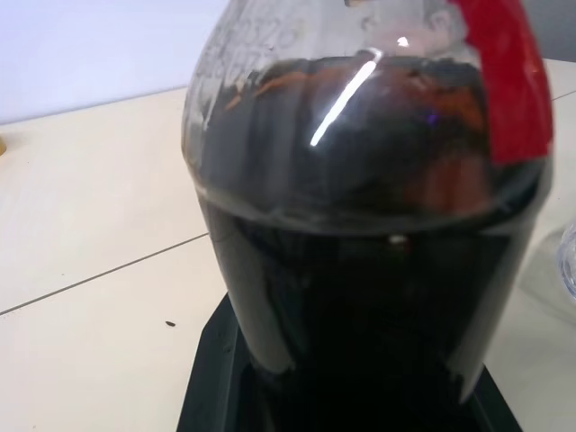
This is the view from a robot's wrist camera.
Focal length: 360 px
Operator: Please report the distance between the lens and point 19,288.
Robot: 20.8 cm
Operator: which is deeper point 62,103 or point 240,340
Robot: Point 62,103
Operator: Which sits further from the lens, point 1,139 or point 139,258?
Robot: Point 1,139
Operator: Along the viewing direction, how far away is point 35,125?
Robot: 44.8 cm
